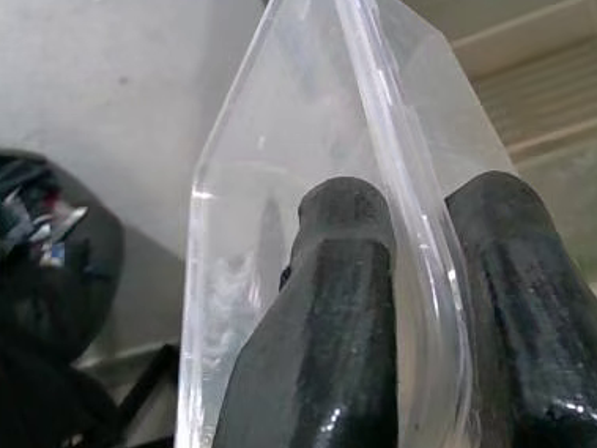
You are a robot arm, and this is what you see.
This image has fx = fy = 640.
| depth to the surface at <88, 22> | 108.1 cm |
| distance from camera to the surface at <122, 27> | 107.7 cm |
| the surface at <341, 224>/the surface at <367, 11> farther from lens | the surface at <367, 11> |
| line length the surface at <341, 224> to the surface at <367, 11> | 6.1 cm |
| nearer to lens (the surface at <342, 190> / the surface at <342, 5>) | the surface at <342, 190> |
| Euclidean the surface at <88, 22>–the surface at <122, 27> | 5.5 cm |
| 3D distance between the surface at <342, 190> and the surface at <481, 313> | 2.6 cm |
